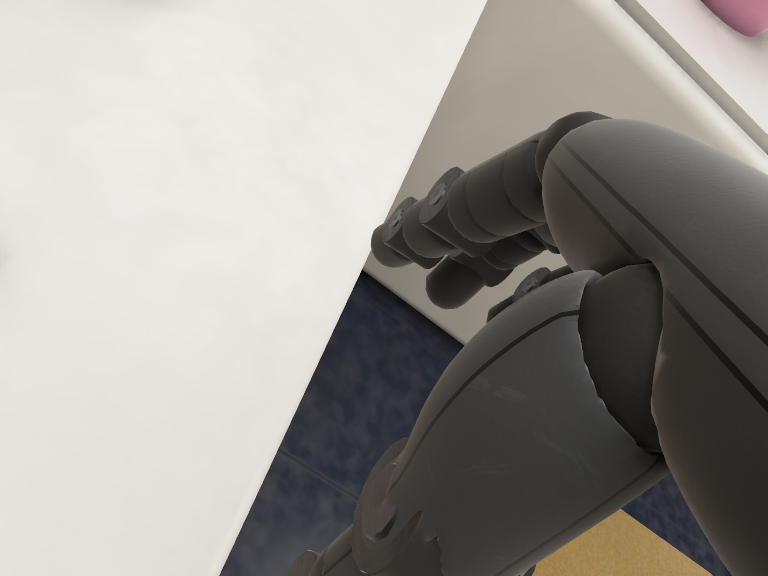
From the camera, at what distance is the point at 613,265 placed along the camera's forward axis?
95mm

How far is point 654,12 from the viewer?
3.579 feet

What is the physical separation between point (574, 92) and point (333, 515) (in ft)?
3.045

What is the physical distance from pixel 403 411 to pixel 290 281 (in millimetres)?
1158

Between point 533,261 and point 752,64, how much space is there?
0.552 metres

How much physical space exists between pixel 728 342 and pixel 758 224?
0.057ft

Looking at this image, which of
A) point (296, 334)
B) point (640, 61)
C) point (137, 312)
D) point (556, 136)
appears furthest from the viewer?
point (640, 61)

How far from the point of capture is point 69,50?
1.505 feet

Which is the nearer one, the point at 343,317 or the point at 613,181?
the point at 613,181

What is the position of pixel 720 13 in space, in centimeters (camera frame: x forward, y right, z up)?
(127.2, 62.6, 51.0)

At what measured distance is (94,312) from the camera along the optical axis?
0.394 meters

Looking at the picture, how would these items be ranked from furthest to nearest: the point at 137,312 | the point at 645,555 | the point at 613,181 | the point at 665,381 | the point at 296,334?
1. the point at 645,555
2. the point at 296,334
3. the point at 137,312
4. the point at 613,181
5. the point at 665,381

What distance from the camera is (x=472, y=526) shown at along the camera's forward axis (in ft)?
0.313

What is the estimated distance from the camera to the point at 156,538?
0.362 metres

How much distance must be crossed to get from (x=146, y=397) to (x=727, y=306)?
367mm

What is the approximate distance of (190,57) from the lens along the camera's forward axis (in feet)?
1.698

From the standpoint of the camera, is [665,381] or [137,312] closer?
[665,381]

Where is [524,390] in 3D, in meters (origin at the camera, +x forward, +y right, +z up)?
(0.087, 0.018, -0.013)

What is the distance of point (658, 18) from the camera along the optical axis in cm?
109.0

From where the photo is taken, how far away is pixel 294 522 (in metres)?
1.330

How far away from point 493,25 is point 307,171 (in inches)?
28.75

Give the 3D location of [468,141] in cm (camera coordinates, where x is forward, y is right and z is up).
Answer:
(131.4, 16.2, 28.1)
